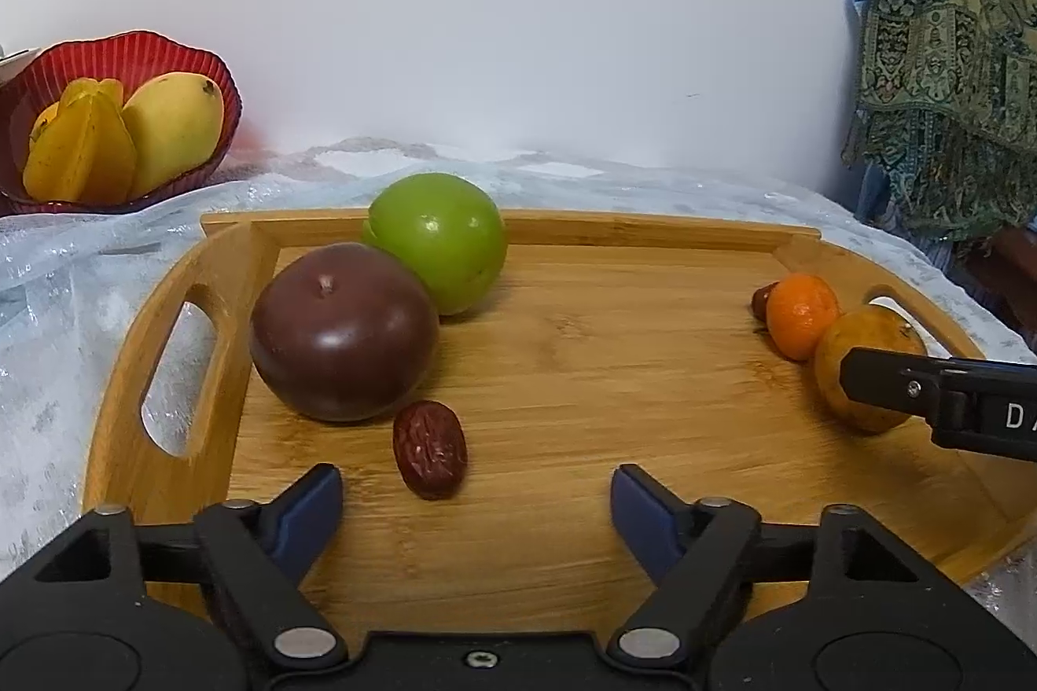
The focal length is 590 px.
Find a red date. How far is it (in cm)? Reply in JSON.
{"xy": [428, 444], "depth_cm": 16.8}
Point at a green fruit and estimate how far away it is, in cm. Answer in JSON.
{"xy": [433, 220], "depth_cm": 22.1}
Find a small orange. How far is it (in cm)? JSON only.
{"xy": [804, 309], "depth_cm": 23.4}
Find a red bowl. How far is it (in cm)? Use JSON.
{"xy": [131, 57], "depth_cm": 40.5}
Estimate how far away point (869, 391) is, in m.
0.17
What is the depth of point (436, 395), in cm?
21.1
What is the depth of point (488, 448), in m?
0.19
